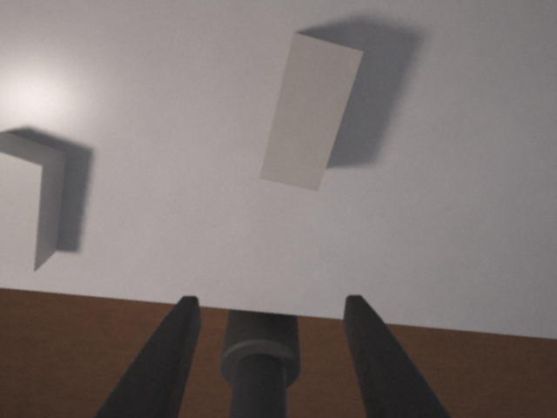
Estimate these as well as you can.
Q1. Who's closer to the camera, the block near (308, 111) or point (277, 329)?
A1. the block near (308, 111)

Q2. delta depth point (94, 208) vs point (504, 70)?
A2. ~5.2 centimeters

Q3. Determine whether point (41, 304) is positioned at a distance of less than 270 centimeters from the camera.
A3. yes

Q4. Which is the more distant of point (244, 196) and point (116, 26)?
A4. point (244, 196)

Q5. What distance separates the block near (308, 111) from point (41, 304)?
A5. ~132.9 centimeters

